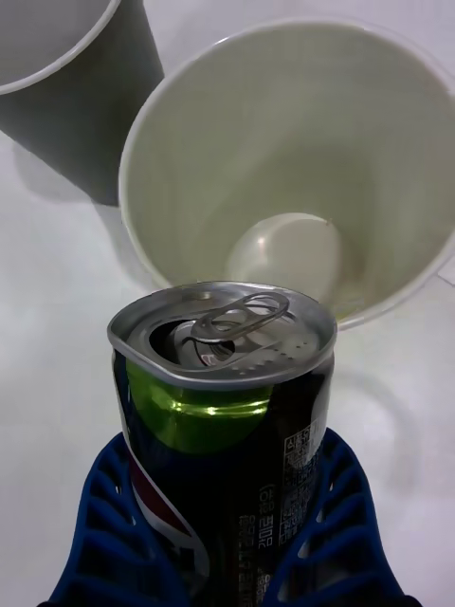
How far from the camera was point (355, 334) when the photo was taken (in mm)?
403

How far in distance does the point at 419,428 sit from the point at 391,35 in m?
0.338

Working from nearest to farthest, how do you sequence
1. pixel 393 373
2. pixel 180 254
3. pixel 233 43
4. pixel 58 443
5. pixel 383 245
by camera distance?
pixel 233 43
pixel 180 254
pixel 383 245
pixel 393 373
pixel 58 443

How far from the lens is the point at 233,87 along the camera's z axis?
27.0cm

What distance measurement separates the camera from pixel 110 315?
45.9cm

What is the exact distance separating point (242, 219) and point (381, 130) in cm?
17.8

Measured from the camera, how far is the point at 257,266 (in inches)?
17.15

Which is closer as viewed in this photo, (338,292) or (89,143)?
(89,143)

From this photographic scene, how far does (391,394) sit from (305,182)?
0.235 m

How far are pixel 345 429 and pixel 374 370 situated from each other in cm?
6.9

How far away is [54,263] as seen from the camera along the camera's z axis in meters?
0.491

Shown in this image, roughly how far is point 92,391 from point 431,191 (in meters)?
0.394

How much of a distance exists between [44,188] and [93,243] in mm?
124

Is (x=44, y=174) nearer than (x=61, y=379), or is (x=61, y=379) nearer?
(x=61, y=379)

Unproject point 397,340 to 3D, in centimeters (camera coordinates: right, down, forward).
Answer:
(18.6, 3.7, 39.6)

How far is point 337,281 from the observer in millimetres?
414

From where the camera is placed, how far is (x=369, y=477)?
36.9 centimetres

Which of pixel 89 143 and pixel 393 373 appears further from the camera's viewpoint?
pixel 393 373

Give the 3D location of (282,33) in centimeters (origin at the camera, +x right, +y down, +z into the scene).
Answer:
(3.9, -17.8, 24.1)

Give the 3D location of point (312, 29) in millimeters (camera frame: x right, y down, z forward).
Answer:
(57, -177, 236)

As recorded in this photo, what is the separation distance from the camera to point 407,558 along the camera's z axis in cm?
34.7

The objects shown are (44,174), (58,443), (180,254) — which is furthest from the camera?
(44,174)

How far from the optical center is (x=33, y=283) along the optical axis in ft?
1.607
